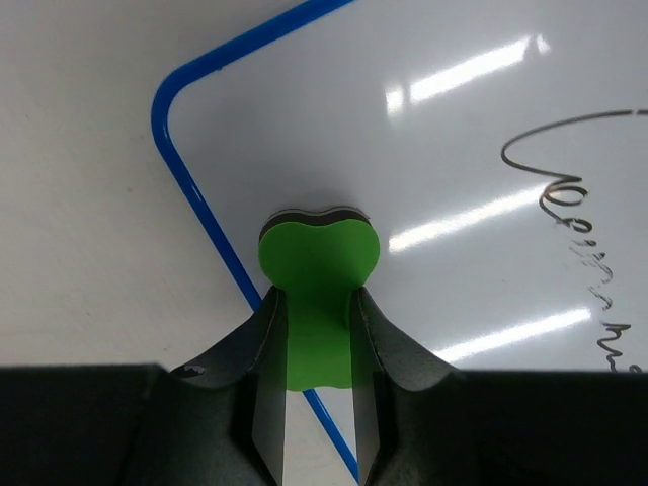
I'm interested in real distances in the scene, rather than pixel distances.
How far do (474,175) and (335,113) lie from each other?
2.06 inches

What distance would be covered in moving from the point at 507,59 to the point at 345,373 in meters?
0.123

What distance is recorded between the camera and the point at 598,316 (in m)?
0.160

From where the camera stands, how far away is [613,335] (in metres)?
0.164

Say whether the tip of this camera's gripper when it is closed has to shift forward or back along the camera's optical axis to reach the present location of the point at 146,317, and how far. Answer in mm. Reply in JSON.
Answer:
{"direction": "forward", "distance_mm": 21}

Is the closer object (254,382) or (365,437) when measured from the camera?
(254,382)

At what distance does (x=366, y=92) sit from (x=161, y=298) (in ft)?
0.377

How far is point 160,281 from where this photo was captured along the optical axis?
0.533 feet

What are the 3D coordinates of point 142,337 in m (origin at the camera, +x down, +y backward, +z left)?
(0.039, -0.176, 0.082)

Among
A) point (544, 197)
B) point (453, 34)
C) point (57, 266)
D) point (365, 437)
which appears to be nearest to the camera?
point (365, 437)

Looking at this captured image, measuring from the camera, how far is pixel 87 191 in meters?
0.147

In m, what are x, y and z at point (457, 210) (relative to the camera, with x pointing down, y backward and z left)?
(-0.014, -0.143, -0.047)

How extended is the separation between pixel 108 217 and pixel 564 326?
188 millimetres

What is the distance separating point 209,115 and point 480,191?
0.098 metres

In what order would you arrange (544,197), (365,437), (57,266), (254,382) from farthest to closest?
(57,266)
(544,197)
(365,437)
(254,382)

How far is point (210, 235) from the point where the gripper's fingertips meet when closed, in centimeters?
4.9

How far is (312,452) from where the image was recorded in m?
0.204

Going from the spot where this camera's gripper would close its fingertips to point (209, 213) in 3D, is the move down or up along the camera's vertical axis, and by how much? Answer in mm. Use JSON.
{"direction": "up", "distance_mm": 31}

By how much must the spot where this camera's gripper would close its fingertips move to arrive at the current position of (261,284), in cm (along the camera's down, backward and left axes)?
(-0.3, -1.1, 2.5)

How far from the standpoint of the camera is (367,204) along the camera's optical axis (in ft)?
0.470

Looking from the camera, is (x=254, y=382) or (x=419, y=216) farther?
(x=419, y=216)

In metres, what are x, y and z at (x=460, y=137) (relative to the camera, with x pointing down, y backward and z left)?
(-0.037, -0.132, -0.045)

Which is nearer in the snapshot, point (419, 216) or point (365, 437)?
point (365, 437)

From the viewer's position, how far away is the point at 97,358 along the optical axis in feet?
0.597

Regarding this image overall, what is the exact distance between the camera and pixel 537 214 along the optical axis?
0.467 feet

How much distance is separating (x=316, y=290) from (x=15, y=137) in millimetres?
121

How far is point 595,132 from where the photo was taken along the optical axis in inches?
5.11
